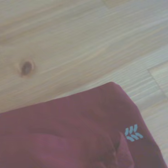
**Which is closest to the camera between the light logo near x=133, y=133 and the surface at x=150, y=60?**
light logo near x=133, y=133

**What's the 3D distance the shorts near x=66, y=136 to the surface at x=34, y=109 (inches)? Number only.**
2

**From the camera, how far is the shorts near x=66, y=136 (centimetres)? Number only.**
21

